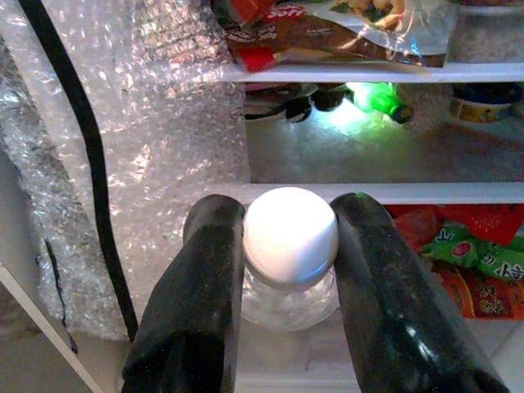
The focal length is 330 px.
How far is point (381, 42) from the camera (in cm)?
28.0
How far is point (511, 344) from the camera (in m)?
0.603
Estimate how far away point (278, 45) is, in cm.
29.1
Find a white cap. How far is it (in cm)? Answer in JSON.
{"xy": [290, 224], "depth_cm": 8.6}
